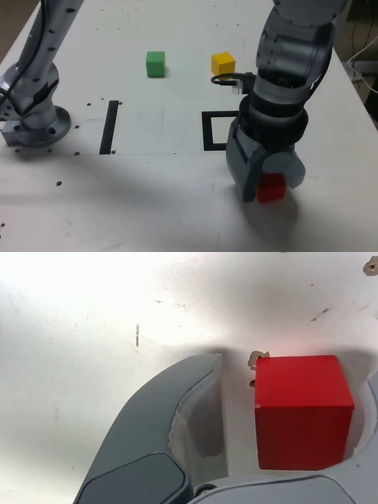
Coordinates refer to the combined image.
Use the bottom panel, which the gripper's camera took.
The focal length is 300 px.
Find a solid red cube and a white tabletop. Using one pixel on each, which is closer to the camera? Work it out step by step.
Solid red cube: at (304, 412), depth ≈ 11.8 cm
White tabletop: at (66, 394), depth ≈ 18.3 cm
Depths: 11.8 < 18.3
Closer to the camera: solid red cube
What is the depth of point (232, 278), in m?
0.13
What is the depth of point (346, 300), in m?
0.13
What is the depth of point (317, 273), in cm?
12.7
